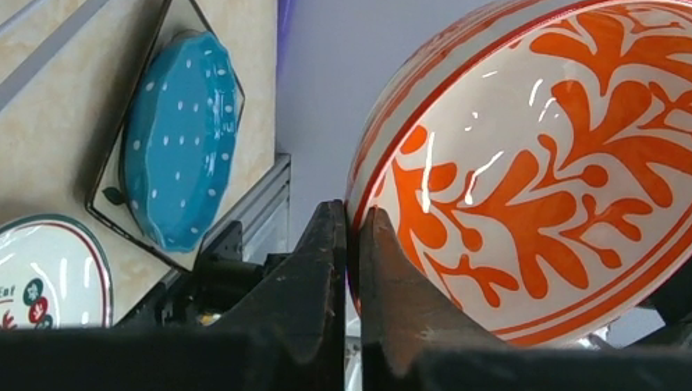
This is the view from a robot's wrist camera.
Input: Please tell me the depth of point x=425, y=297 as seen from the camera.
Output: 8.9 centimetres
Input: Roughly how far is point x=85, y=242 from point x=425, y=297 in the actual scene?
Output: 40.1 centimetres
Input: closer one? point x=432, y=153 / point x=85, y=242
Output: point x=432, y=153
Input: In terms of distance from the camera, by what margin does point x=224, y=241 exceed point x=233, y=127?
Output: 10.3 centimetres
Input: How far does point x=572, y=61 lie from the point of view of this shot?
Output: 16.3 centimetres
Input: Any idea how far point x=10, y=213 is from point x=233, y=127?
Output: 27.5 centimetres
